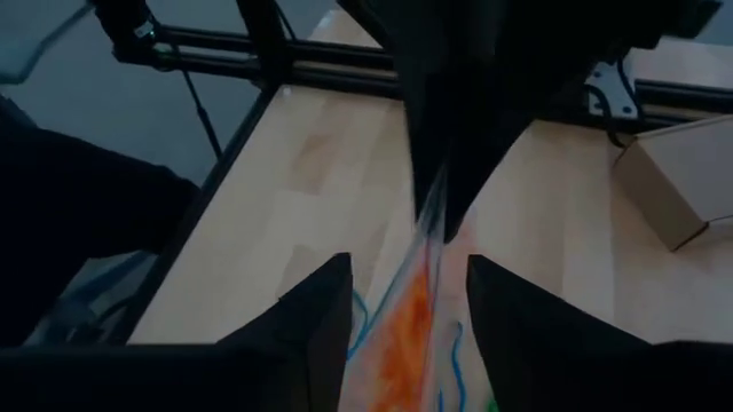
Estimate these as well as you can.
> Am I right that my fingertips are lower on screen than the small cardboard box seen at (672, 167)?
Yes.
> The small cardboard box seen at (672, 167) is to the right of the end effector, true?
yes
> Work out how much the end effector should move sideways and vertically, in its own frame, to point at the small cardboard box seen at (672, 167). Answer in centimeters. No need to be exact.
Right 27cm / down 3cm.
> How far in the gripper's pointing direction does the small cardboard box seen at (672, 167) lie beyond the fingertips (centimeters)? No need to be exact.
Approx. 23cm.
